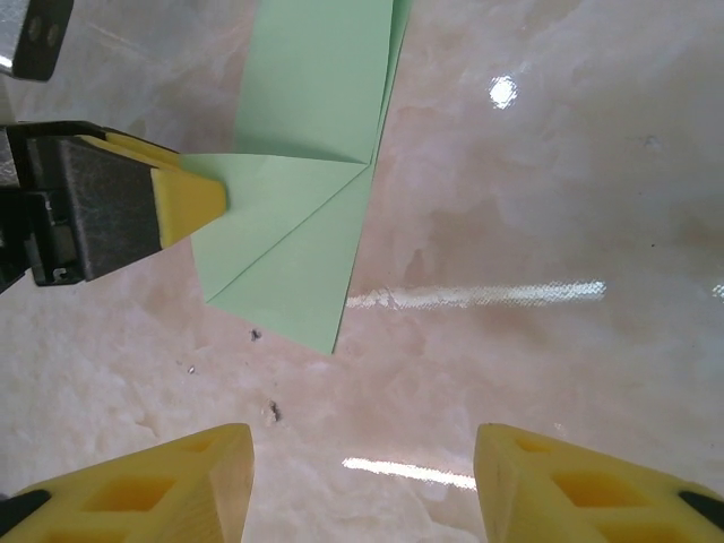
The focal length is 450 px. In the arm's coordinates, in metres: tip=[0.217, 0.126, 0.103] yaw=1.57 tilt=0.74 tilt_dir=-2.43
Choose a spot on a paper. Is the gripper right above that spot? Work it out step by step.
Paper: at (275, 260)
Spot straight below the gripper: (486, 382)
Error right in the picture ≈ -0.108 m
Error up in the picture ≈ 0.055 m
Picture right, in the arm's axes = (cos(yaw), sin(yaw)) = (cos(1.57), sin(1.57)) = (0.001, 1.000)
Picture up, in the arm's axes = (-sin(yaw), cos(yaw)) = (-1.000, 0.001)
Move = error right × picture right + error up × picture up = -0.108 × (0.001, 1.000) + 0.055 × (-1.000, 0.001) = (-0.055, -0.108) m
Target = tip + move = (0.217, 0.126) + (-0.055, -0.108) = (0.162, 0.018) m
Distance to move = √((-0.055)² + (-0.108)²) = 0.121 m
Lined up (within 0.02 m)? 0.121 ≥ 0.02, so no
